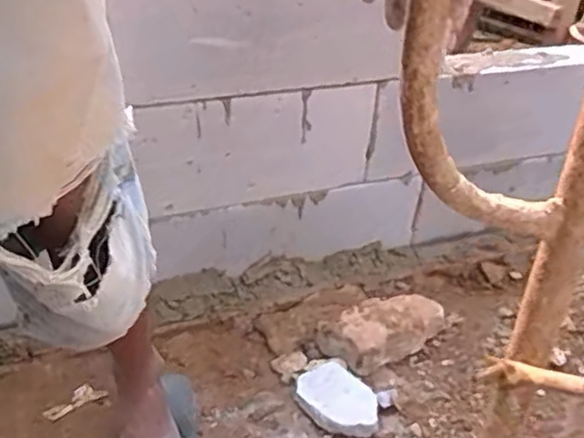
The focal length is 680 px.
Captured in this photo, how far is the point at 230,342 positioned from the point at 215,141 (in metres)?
0.379

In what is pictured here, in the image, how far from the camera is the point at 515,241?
5.220 ft

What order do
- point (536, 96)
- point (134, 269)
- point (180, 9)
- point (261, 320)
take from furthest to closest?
point (536, 96) > point (261, 320) > point (180, 9) > point (134, 269)

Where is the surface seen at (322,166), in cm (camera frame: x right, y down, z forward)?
(5.6, -9.9, 129.8)

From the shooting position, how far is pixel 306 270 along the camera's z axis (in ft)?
4.629

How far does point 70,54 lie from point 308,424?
70.9cm

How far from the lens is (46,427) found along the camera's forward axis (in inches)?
40.35

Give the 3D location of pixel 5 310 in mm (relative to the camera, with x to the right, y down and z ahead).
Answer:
(-506, 162, 1172)

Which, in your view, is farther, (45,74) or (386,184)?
(386,184)

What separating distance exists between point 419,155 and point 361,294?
849mm

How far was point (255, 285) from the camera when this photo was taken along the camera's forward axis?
1.348 meters

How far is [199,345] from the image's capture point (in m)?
1.259

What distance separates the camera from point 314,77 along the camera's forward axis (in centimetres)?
117.5

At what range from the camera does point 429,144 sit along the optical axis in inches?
21.48

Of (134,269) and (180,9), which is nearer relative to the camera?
(134,269)

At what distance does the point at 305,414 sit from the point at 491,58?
85.6cm

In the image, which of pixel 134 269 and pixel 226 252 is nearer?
pixel 134 269

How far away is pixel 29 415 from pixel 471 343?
0.781 metres

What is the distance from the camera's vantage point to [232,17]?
3.494ft

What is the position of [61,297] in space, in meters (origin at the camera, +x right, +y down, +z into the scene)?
(-0.192, 0.065, 0.558)

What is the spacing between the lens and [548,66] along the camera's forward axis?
4.811ft

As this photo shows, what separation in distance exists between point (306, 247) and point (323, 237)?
0.041 m

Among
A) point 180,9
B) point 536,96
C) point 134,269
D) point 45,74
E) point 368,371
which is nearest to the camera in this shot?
point 45,74
